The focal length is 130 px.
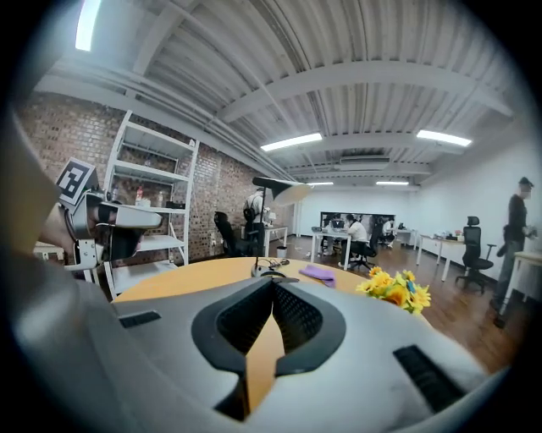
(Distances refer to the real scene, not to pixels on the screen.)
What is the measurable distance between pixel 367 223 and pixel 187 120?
6.30m

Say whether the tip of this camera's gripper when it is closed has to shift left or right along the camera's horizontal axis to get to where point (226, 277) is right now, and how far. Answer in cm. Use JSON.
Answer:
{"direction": "left", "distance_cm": 18.1}

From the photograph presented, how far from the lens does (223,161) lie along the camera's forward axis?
2558 mm

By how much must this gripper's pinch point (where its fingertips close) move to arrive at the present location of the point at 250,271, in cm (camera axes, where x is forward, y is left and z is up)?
(46.9, 9.6, -21.5)

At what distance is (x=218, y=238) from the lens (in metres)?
2.51

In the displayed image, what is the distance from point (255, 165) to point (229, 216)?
64.88 inches

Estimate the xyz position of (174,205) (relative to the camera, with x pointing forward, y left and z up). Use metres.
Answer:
(1.264, 1.114, 0.113)

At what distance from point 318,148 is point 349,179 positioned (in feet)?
8.97

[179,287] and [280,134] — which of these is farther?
[280,134]

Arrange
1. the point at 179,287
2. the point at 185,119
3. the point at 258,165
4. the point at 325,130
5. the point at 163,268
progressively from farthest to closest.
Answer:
the point at 258,165 → the point at 325,130 → the point at 185,119 → the point at 163,268 → the point at 179,287

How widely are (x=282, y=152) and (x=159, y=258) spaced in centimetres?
356.5

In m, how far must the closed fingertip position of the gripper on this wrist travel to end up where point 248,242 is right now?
2.19

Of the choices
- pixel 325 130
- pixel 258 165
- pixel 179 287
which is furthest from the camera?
pixel 258 165

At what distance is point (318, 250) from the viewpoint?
3565 mm

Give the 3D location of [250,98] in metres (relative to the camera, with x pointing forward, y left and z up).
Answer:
(1.521, 0.326, 1.761)

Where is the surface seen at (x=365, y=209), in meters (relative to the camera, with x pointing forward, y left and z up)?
(4.371, -3.675, 0.219)

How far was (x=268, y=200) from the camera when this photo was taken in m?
4.18

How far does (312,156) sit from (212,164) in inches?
112.05

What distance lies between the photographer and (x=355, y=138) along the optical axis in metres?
2.22

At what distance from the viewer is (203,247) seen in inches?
87.61

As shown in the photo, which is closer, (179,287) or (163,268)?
(179,287)

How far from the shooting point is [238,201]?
3020 mm

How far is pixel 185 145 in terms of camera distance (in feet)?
4.21

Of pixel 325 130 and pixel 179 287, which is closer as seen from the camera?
pixel 179 287

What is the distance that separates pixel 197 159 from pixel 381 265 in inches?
171.45

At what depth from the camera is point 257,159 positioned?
326.4cm

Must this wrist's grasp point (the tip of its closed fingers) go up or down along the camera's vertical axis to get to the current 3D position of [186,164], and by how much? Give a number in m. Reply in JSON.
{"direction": "up", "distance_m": 0.919}
